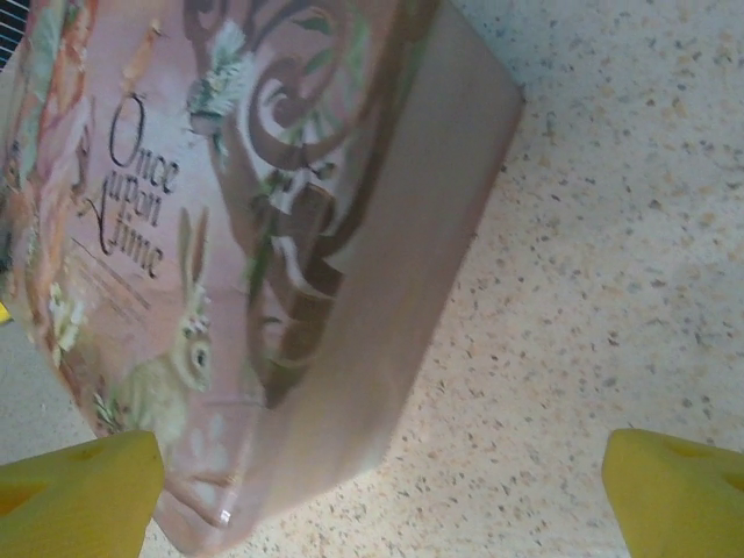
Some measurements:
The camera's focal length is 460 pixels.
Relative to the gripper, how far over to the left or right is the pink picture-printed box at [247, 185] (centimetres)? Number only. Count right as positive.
-3.6
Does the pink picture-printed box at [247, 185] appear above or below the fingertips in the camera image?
above
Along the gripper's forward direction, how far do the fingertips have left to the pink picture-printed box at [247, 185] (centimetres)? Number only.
5.5
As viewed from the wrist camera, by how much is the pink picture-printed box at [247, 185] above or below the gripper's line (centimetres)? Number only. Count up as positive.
4.1
